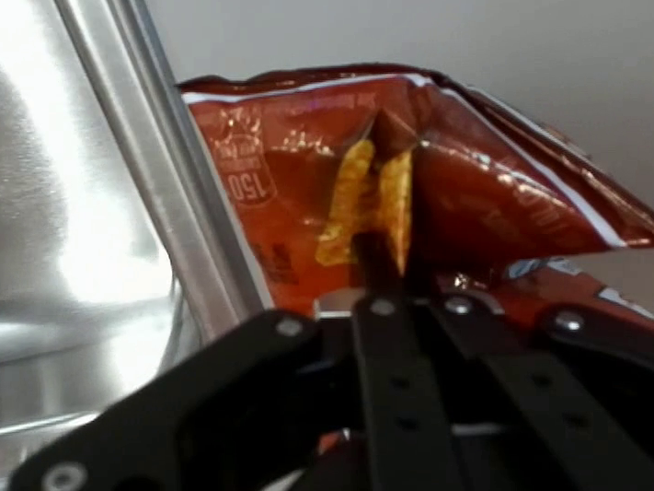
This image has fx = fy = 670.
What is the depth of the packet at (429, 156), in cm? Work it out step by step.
True size: about 4.6 cm
Endpoints: (417, 69), (446, 271)
Size in pixels = sqrt((446 - 417)^2 + (271 - 69)^2) = 204 px
Distance from the camera = focal length * true size / size in pixels = 670 * 4.6 / 204 = 15.1 cm
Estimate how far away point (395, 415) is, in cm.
9.0
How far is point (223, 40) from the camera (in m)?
0.271
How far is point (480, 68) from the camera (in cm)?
27.0
